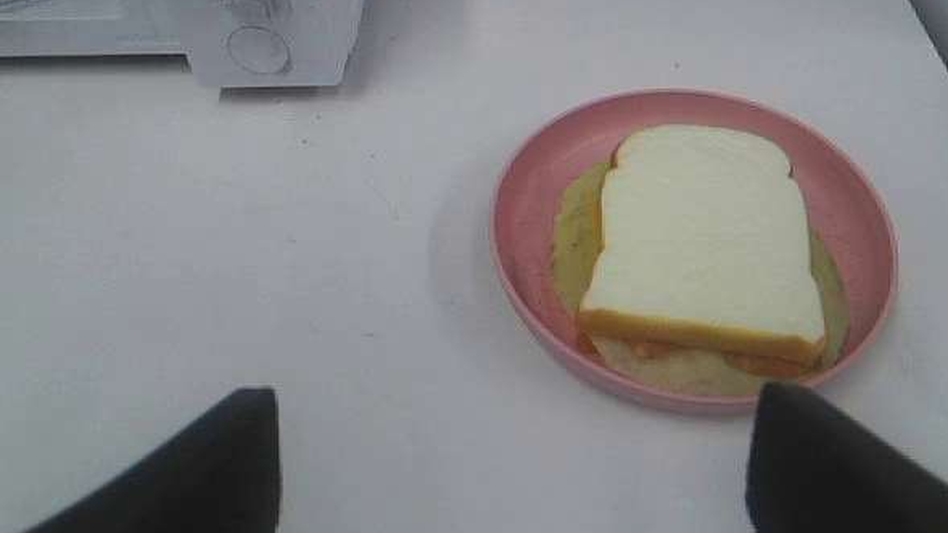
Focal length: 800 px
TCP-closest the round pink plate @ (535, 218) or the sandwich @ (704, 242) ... the sandwich
